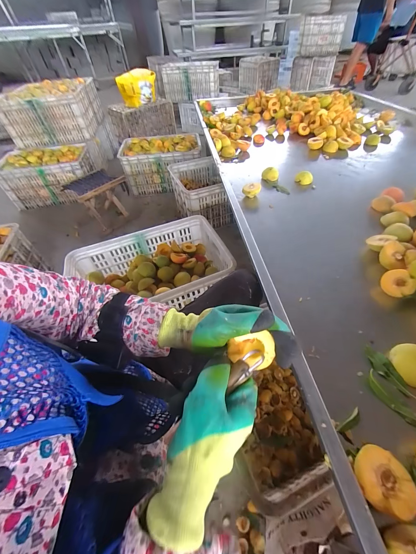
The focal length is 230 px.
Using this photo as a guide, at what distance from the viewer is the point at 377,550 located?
229mm

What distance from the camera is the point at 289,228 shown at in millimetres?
658

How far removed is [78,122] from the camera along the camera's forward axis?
1.531 m

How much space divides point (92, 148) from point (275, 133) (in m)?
1.358

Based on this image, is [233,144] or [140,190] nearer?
[233,144]

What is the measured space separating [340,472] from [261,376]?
1.519ft

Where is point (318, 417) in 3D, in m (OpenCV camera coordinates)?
(0.145, 0.183, 0.300)

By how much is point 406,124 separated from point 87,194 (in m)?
1.718

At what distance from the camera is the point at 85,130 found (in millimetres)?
1606

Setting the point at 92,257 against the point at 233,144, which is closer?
the point at 92,257

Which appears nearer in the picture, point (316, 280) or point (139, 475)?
point (139, 475)

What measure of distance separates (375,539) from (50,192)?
6.180 feet

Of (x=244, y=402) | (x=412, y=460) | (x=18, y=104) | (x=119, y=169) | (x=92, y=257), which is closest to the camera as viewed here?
(x=244, y=402)

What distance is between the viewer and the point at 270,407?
64.5 centimetres

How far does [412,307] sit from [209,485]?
19.66 inches

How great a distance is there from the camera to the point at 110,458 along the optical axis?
0.264 metres

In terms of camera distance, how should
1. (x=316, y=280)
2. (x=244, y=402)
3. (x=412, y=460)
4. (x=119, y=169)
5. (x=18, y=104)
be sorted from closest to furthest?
(x=244, y=402) < (x=412, y=460) < (x=316, y=280) < (x=18, y=104) < (x=119, y=169)

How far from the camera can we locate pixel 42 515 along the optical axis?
182 millimetres

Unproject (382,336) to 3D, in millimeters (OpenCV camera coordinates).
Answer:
(330, 111, 420)

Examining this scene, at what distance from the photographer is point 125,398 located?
1.085 ft

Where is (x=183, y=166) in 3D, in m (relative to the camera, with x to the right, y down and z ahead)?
(-0.142, -0.676, 1.359)

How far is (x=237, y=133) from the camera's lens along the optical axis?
112.9 centimetres

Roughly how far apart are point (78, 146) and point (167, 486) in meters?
1.953
